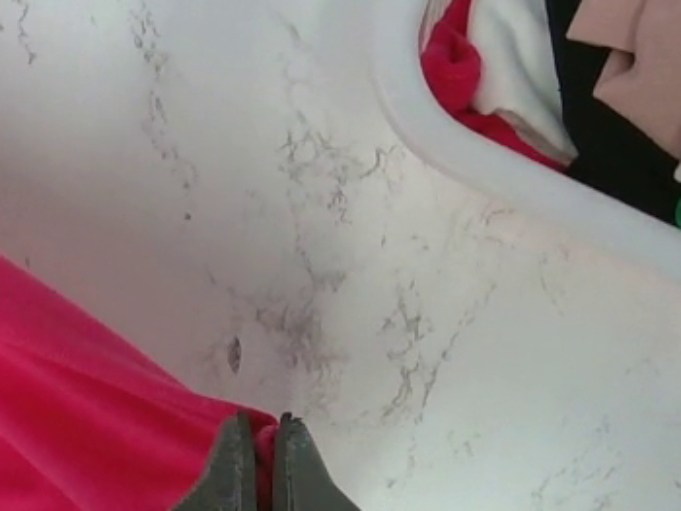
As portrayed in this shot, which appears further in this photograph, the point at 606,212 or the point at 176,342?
the point at 176,342

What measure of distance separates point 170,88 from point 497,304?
15.7 centimetres

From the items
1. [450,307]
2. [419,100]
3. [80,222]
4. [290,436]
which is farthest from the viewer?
[450,307]

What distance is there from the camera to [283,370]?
301 mm

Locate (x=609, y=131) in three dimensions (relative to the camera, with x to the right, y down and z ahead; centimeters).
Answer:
(8.3, -3.8, 24.8)

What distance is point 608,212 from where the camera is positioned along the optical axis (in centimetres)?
21.7

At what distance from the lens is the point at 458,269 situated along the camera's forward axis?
317 mm

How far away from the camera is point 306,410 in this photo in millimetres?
302

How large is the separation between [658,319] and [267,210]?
0.172 metres

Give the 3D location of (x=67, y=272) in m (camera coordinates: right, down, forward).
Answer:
(-0.106, 0.007, 0.288)

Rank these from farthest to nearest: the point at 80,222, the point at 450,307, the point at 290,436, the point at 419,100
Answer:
the point at 450,307
the point at 80,222
the point at 419,100
the point at 290,436

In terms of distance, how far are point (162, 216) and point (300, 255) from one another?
0.056m

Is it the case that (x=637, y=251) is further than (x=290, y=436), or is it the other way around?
(x=637, y=251)

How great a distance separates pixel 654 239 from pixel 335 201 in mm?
128

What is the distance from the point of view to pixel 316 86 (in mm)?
311

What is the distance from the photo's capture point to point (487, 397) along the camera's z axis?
1.037 feet

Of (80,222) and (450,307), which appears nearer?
(80,222)

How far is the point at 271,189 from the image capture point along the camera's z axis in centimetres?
30.5

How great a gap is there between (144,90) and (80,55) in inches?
1.09

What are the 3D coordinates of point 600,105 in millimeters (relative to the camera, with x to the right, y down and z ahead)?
(80, -46, 247)

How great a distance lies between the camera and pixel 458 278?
317 mm

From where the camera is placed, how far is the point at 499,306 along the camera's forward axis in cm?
31.9
